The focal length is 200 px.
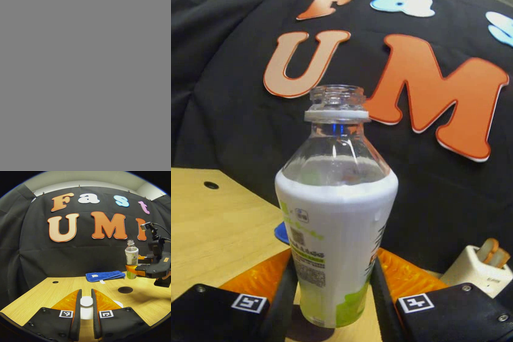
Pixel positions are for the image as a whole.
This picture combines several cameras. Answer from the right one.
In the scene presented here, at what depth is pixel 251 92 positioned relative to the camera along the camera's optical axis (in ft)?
1.829

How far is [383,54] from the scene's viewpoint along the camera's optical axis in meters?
0.421

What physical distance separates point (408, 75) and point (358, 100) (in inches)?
16.31

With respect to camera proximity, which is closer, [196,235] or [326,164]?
[326,164]

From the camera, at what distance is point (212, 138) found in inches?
23.37

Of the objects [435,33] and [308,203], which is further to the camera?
[435,33]

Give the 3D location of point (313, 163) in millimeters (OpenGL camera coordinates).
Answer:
(-11, 4, -78)

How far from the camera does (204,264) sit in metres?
0.219

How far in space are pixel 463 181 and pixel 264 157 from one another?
0.557 m

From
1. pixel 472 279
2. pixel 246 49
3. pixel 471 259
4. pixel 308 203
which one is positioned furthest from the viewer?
pixel 246 49

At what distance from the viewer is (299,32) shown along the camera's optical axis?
0.507 meters

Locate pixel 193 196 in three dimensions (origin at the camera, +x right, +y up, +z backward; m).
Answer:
(-0.379, -0.079, -0.394)

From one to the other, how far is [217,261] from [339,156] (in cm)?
31.8

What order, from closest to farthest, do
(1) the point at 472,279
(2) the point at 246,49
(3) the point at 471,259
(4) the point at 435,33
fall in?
1. (1) the point at 472,279
2. (3) the point at 471,259
3. (4) the point at 435,33
4. (2) the point at 246,49

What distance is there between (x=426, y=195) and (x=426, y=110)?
0.710ft

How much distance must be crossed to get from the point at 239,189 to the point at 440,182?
0.580 meters

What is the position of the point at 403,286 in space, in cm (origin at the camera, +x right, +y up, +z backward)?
(3.4, -7.0, -8.4)

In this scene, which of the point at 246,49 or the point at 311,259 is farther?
the point at 246,49

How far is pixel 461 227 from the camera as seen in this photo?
387mm

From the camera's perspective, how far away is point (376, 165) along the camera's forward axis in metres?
0.083

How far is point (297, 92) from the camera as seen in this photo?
0.511m

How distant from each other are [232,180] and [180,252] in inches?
17.47

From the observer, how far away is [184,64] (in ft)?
1.643
